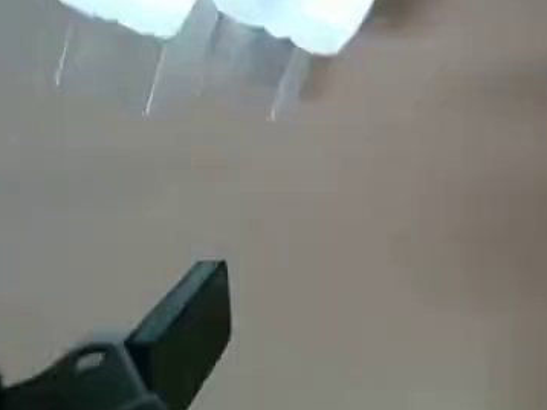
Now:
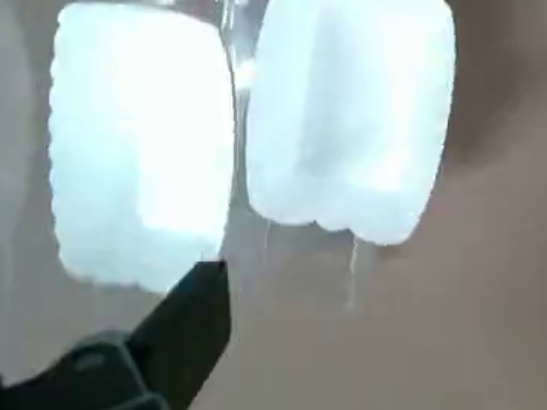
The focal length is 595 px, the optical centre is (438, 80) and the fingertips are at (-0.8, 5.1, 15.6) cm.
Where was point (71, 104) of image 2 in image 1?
out of view
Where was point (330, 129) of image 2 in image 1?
out of view
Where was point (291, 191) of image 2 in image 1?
out of view
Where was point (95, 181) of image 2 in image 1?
out of view
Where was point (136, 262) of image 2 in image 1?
[116, 8]
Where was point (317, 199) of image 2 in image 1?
[266, 11]
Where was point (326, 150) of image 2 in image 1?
out of view
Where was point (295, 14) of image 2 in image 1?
out of view
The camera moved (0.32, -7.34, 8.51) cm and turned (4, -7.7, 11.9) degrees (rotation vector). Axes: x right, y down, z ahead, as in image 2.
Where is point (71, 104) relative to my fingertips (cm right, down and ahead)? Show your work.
Match in image 1: out of view, so can't triangulate
Depth by eye ≈ 28.5 cm
Right of the camera ≈ -17.8 cm
Down from the camera ≈ 1.2 cm
From the fingertips = (right, down, depth) - fingertips = (-17.8, 1.2, 28.5) - (-0.8, 5.1, 15.6) = (-17.0, -3.9, 12.9) cm
Between the fingers? no
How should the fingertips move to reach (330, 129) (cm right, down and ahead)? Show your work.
Match in image 1: out of view, so can't triangulate
Depth by eye ≈ 34.7 cm
Right of the camera = (x - centre x) · depth / focal length = (330 - 438) · 34.7 / 595 = -6.3 cm
Down from the camera = (y - centre y) · depth / focal length = (129 - 80) · 34.7 / 595 = 2.9 cm
From the fingertips = (right, down, depth) - fingertips = (-6.3, 2.9, 34.7) - (-0.8, 5.1, 15.6) = (-5.5, -2.2, 19.1) cm
Between the fingers? no
